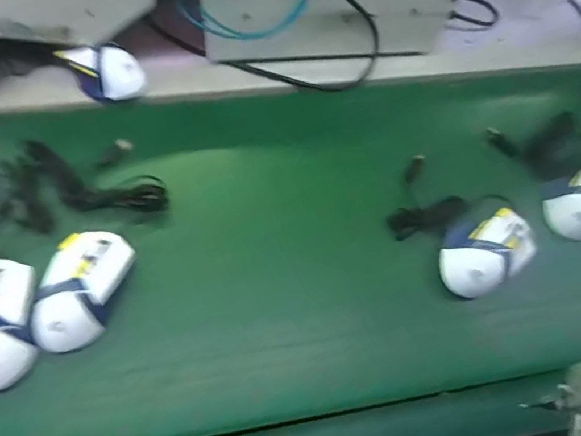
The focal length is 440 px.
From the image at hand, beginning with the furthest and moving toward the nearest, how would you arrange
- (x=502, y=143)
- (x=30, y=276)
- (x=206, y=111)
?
(x=206, y=111)
(x=502, y=143)
(x=30, y=276)

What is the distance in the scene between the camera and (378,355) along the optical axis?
1.736 feet

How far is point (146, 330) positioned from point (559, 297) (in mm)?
506

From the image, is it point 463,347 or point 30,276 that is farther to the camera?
point 463,347

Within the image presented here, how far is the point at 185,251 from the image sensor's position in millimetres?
539

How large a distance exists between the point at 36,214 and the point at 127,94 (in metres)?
0.18

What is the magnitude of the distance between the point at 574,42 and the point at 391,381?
61.2 cm

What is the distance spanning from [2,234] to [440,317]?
495 mm

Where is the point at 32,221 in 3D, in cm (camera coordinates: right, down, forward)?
(-27.9, 0.3, 47.9)

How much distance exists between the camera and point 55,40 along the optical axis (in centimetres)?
54.4

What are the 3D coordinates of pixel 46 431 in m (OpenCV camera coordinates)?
(-0.227, 0.199, 0.414)

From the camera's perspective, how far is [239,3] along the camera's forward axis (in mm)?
517

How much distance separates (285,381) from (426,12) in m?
0.50

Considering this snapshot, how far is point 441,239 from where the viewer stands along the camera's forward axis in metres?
0.52

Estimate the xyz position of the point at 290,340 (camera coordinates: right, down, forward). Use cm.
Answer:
(0.0, 15.0, 54.4)

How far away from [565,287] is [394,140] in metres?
0.29

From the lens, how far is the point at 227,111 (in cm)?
71.5

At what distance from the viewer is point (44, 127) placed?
2.035 ft

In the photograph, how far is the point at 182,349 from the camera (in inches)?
20.02

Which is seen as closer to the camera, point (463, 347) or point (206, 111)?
point (463, 347)

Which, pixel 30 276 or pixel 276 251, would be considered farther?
pixel 276 251

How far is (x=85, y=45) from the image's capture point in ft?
1.84

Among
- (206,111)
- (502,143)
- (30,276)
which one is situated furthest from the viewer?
(206,111)
